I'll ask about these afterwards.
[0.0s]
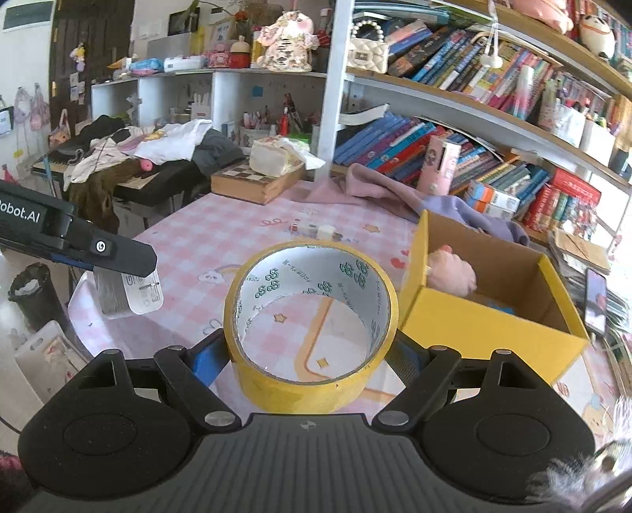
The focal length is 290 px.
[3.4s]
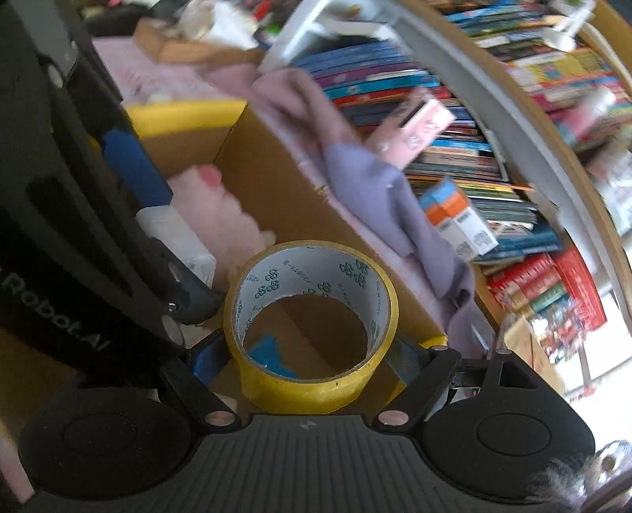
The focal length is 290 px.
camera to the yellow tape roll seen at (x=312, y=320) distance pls 241 mm
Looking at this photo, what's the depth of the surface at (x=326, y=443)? 47 mm
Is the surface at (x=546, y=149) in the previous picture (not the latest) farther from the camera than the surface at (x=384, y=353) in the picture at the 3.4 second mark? Yes
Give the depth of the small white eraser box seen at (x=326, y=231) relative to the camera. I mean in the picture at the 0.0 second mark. 524 mm
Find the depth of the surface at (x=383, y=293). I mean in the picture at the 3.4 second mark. 130 mm
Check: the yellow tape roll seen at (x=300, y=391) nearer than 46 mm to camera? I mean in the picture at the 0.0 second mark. No
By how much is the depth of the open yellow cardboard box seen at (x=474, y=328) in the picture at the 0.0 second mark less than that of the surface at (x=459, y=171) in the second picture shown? 209 mm
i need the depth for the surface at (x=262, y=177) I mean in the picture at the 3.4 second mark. 214 mm
